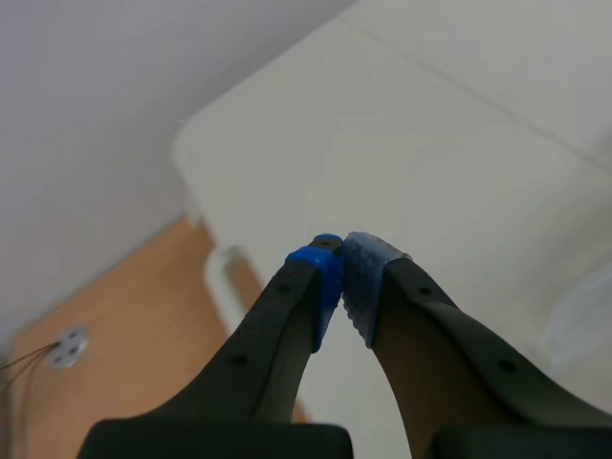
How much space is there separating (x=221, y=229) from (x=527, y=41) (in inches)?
13.68

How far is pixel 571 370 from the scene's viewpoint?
0.216 m

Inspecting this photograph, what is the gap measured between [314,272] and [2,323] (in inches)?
31.42

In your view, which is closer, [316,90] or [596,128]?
[596,128]

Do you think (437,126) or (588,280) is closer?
(588,280)

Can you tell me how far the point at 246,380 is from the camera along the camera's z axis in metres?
0.064

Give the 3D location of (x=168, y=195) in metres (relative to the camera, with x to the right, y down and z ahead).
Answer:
(-0.253, -0.074, 0.675)

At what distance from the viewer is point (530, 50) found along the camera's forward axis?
1.161 feet

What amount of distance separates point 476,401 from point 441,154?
29.4cm

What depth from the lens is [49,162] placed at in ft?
1.764

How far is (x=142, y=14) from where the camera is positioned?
0.483m

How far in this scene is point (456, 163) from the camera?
31.7cm

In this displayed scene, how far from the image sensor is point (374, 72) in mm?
412

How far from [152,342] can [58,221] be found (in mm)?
248

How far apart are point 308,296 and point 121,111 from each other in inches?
22.11

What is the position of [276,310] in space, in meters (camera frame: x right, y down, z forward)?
(-0.007, 0.016, 0.084)

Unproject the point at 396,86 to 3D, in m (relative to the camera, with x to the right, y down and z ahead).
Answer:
(0.090, -0.156, 0.389)

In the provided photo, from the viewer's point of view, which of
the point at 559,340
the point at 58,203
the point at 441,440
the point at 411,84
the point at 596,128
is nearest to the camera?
the point at 441,440

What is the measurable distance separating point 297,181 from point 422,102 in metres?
0.144

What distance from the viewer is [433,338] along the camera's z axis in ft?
0.257

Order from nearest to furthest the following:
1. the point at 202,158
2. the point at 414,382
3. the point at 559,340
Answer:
the point at 414,382 < the point at 559,340 < the point at 202,158

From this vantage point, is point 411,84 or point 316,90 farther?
point 316,90

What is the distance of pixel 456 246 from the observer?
0.278 metres
